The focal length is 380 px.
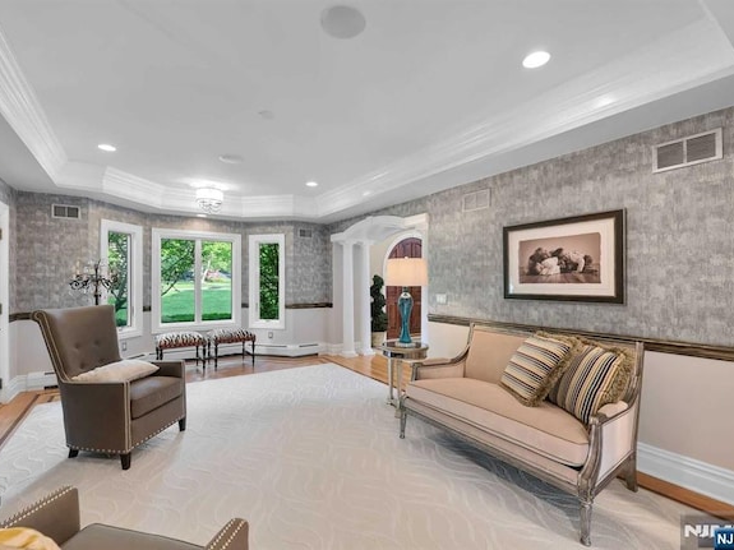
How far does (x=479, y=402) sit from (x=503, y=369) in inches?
25.7

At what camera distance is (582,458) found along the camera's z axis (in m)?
2.10

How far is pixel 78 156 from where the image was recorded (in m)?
4.16

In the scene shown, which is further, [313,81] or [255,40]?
[313,81]

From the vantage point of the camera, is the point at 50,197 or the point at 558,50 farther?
the point at 50,197

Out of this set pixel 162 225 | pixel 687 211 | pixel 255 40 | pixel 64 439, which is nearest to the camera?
pixel 255 40

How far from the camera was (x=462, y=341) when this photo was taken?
4.33 m

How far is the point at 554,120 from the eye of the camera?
9.60 feet

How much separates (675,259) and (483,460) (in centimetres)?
197

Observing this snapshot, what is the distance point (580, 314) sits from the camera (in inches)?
129

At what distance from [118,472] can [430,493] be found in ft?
7.19

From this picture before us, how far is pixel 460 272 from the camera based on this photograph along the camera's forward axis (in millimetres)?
4405

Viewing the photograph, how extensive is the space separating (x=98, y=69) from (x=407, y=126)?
237 cm

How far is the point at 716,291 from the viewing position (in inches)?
99.9

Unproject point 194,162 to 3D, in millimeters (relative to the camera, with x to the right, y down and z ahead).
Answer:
(-2036, -1323, 4441)

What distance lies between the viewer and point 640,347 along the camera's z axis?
2506mm

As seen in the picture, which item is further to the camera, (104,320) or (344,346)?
(344,346)

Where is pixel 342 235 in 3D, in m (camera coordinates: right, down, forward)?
(-0.43, -0.69, 6.70)

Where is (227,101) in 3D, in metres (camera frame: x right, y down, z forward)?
(-1.09, -1.35, 2.95)

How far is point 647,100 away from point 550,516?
2.59 metres

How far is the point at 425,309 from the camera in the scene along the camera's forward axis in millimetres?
5027

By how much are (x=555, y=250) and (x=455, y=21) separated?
6.96 ft

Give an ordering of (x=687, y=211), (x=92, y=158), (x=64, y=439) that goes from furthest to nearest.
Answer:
(x=92, y=158), (x=64, y=439), (x=687, y=211)
